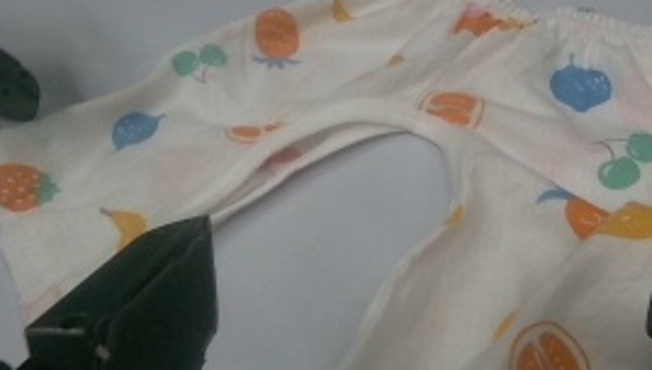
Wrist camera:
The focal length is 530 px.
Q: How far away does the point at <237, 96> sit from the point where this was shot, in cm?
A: The depth is 28.9 centimetres.
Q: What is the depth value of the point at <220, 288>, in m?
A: Roughly 0.210 metres.
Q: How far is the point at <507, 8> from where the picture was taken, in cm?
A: The camera is 27.9 centimetres from the point at <507, 8>.
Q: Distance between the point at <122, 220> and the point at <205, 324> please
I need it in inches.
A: Looks like 6.8 inches.
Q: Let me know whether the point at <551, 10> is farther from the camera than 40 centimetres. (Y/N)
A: N
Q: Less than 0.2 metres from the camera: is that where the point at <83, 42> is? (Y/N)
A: N
